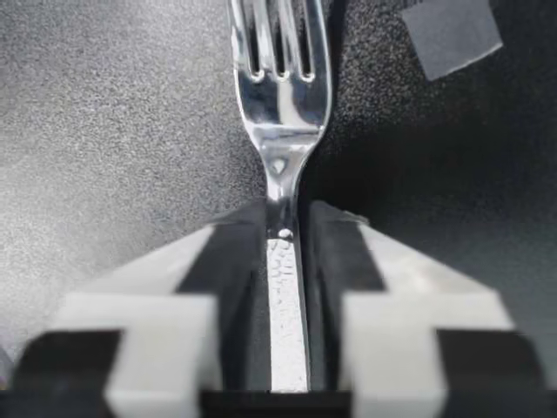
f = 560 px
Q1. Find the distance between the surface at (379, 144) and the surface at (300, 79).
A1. About 0.027 m.

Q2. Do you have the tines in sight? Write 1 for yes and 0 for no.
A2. 1

